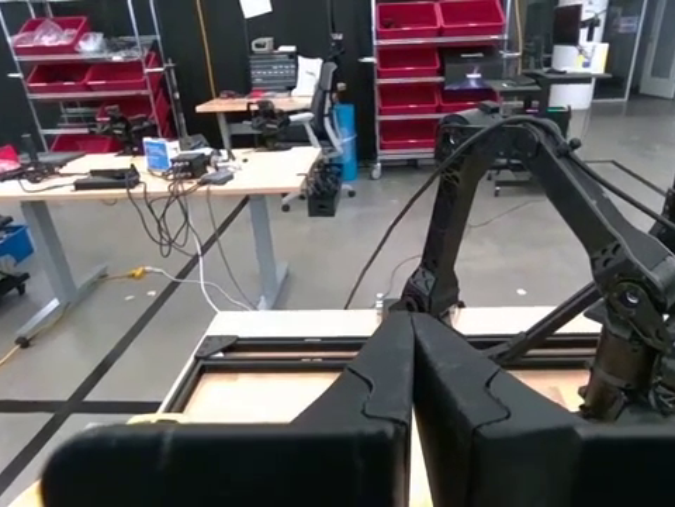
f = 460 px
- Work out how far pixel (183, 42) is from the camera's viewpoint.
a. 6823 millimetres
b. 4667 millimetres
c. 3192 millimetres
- b
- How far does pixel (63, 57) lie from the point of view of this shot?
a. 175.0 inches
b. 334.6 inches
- a
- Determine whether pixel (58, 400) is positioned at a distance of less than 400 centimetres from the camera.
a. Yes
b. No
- a
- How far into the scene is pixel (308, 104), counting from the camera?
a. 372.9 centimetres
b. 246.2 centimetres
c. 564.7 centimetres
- a
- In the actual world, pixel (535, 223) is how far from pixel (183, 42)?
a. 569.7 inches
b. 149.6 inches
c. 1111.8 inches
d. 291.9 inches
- b
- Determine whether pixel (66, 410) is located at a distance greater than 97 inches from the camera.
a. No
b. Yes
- a
